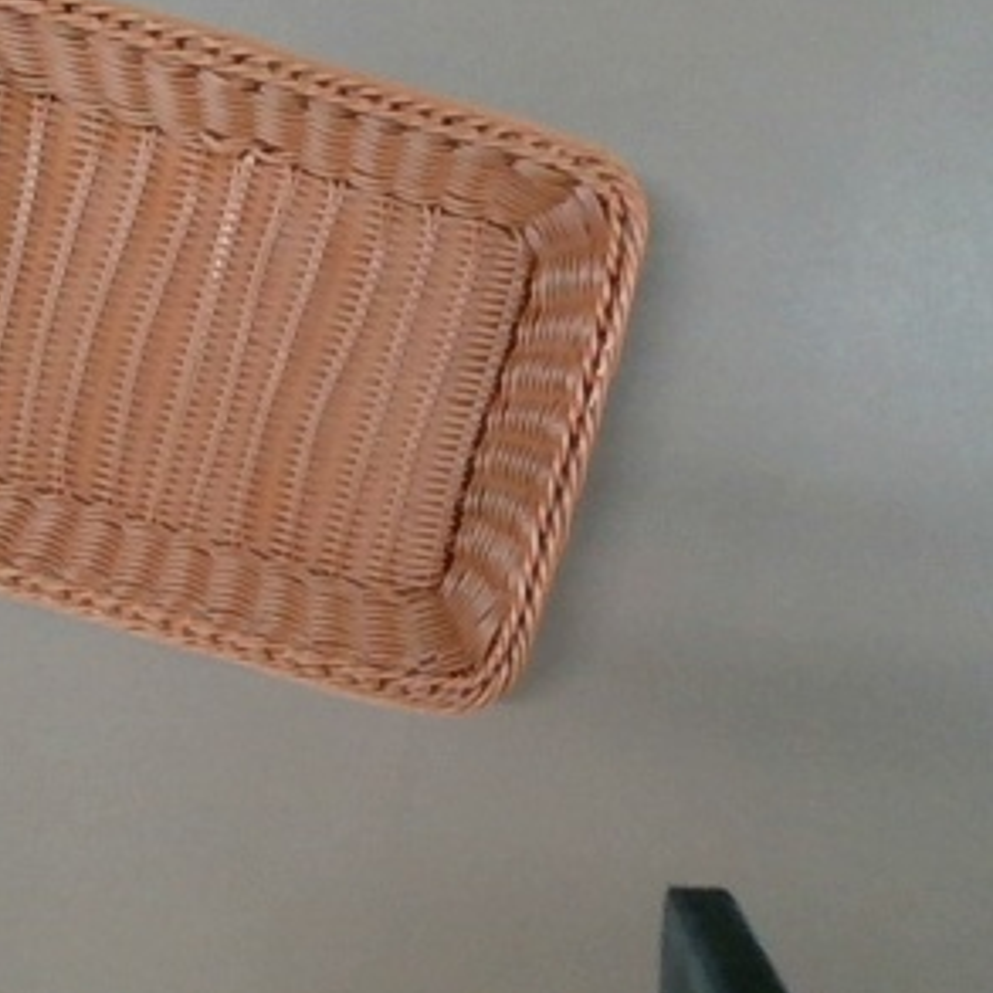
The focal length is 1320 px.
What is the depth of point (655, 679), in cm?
61.7
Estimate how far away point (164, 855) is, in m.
0.625
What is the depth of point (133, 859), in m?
0.624
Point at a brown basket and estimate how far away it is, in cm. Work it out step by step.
Location: (181, 330)
Endpoints: (98, 616), (261, 49)
Size in the image = sqrt((261 - 98)^2 + (616 - 49)^2) = 590 px
True size ≈ 24.3 cm
Depth = focal length * true size / size in the image = 1320 * 24.3 / 590 = 54.4 cm
